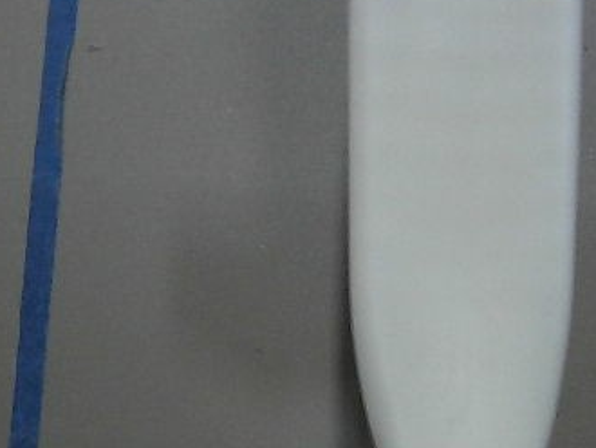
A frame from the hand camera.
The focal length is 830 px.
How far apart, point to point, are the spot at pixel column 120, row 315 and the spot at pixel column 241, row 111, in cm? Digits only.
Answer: 7.7
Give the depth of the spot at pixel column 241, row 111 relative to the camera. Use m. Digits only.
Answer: 0.273
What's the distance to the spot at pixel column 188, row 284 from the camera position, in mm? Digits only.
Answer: 272
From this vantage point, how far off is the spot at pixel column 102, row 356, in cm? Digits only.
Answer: 27.6
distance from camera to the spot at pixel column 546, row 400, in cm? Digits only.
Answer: 11.9
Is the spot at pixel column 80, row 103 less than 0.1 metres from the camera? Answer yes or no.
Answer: No
